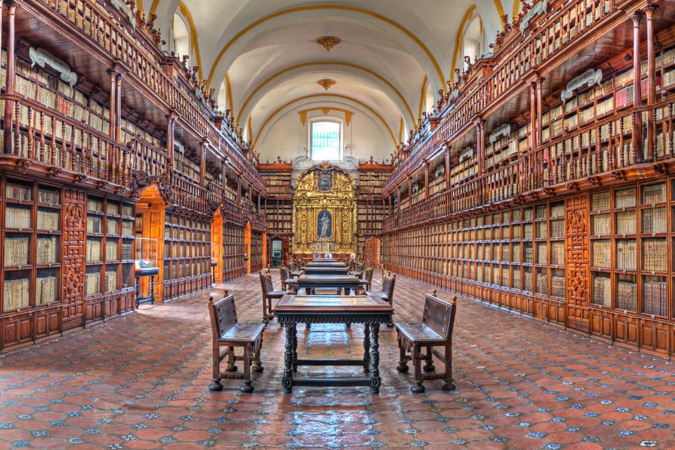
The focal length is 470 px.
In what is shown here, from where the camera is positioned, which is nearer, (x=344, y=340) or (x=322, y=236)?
(x=344, y=340)

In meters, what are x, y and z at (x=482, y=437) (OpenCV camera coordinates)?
(0.94, 1.38, 3.02)

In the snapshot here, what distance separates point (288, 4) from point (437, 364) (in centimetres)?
1767

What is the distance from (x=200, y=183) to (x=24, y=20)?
306 inches

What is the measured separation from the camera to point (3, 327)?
542 centimetres

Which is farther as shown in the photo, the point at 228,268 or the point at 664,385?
the point at 228,268

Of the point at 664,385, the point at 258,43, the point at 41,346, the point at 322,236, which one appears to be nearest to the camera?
the point at 664,385

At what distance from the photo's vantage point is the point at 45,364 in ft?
15.9

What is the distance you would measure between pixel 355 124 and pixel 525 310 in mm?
24916

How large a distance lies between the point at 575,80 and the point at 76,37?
27.1ft

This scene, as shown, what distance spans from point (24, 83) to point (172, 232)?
4.81 m

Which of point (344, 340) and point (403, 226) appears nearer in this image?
point (344, 340)

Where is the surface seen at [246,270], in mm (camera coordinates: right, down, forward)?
(-4303, 2159, 22125)

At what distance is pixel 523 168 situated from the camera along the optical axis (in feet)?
27.7

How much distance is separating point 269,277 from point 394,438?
541 cm

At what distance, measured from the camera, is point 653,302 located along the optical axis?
5.64 m

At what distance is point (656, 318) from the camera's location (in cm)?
550

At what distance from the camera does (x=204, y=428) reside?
3164 millimetres

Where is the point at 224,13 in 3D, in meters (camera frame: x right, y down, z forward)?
(-4.05, -7.58, 16.70)

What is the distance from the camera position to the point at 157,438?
9.78 ft

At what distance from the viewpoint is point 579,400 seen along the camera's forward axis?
3732 millimetres

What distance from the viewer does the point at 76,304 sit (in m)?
6.96

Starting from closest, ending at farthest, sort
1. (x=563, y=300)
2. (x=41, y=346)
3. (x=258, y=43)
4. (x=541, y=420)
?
(x=541, y=420), (x=41, y=346), (x=563, y=300), (x=258, y=43)
